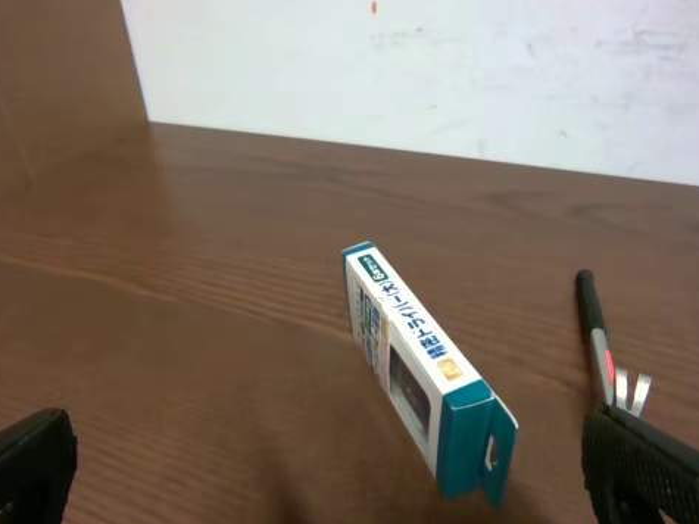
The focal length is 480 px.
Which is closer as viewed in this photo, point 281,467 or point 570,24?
point 281,467

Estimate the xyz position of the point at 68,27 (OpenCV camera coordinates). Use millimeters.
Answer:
(-340, -284, 569)

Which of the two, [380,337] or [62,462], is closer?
[62,462]

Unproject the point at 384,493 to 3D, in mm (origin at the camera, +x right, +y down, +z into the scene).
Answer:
(19, 123, 252)

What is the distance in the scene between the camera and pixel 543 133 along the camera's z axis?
56.1cm

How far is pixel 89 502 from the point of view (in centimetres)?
24.7

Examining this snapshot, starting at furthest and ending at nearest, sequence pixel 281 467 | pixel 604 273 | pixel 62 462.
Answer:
1. pixel 604 273
2. pixel 281 467
3. pixel 62 462

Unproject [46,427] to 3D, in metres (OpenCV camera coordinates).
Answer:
(-0.052, 0.029, 0.081)

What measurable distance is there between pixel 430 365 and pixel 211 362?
17.1 centimetres

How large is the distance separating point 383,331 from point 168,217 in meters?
0.32

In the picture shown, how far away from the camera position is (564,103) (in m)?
0.54

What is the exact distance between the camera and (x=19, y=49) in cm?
51.6

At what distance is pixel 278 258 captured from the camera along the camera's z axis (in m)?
0.43

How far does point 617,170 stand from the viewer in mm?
558

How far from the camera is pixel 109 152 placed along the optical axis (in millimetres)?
634

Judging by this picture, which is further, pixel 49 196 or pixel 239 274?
pixel 49 196

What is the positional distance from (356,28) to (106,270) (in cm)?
38.6

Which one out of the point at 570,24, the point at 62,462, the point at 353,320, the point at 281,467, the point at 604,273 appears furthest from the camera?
the point at 570,24

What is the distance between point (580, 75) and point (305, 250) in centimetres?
35.6

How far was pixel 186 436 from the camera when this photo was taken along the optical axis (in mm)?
280

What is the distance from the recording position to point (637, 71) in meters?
0.50

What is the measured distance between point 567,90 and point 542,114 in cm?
3.5

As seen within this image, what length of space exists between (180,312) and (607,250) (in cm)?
37.5
